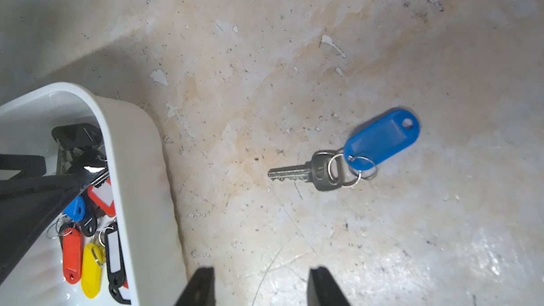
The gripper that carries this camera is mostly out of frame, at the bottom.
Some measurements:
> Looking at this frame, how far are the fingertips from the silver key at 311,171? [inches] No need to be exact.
It measures 5 inches.
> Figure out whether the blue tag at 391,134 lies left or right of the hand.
The answer is right.
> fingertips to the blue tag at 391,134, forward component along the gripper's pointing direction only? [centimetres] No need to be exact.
Approx. 10 centimetres.
